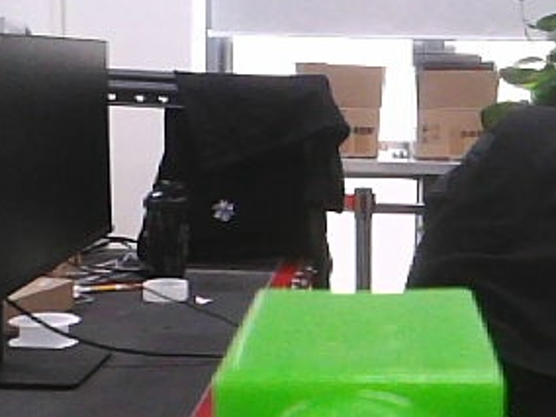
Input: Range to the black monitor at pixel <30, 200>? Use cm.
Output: Estimated at 122.9cm.
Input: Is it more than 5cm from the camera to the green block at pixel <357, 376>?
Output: Yep.
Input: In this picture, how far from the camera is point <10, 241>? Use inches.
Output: Roughly 46.4in from the viewpoint.
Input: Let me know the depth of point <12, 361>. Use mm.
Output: Roughly 1345mm.
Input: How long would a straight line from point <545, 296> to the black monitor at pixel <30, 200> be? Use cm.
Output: About 105.8cm apart.
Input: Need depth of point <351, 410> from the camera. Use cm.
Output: Looks like 9.1cm.
